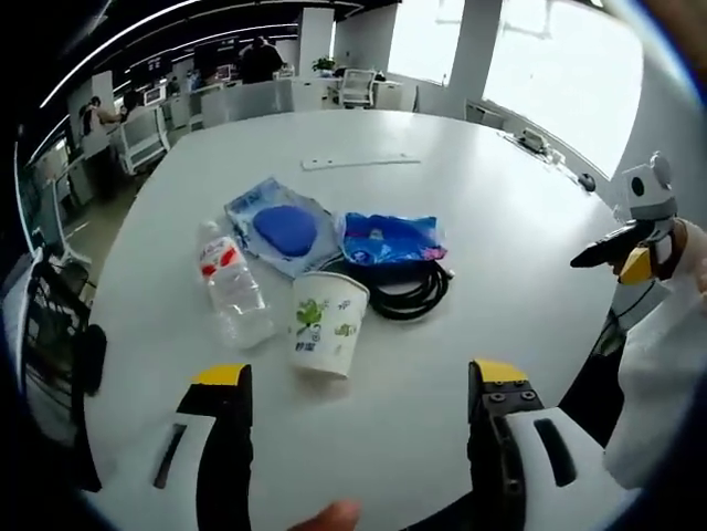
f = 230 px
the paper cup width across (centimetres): 6
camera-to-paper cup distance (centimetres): 19
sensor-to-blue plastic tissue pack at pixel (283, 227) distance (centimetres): 31
